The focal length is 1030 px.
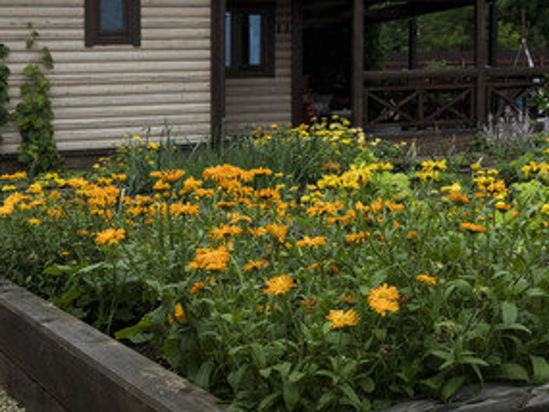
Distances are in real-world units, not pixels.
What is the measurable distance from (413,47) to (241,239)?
15.5 m

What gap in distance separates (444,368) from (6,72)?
10.3 m

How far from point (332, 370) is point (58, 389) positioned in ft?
4.55

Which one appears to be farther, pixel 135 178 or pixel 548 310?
pixel 135 178

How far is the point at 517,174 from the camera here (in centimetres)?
796

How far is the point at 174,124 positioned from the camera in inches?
523

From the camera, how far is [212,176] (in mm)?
3696

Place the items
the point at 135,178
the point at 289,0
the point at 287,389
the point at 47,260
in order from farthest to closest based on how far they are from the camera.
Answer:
the point at 289,0 > the point at 135,178 > the point at 47,260 > the point at 287,389

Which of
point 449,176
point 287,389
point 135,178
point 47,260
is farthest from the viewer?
point 135,178

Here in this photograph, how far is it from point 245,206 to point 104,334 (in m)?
0.71

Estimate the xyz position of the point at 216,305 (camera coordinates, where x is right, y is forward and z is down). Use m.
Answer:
(-0.17, 3.03, 0.29)

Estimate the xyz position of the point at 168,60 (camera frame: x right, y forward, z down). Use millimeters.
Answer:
(-1330, 13180, -1840)

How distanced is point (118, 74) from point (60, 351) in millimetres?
9542

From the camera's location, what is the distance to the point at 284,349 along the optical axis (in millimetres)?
2807

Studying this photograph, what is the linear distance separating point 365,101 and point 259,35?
2330mm

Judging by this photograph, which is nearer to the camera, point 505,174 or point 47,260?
point 47,260

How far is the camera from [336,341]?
8.92ft

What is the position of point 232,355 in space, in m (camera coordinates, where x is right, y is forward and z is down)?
(-0.11, 2.84, 0.41)

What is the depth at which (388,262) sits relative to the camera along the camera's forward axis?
308 centimetres

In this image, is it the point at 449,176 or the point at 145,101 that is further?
the point at 145,101

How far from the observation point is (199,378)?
3039mm

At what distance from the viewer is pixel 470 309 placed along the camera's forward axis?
3055mm

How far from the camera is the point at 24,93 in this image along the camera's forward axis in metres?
12.3
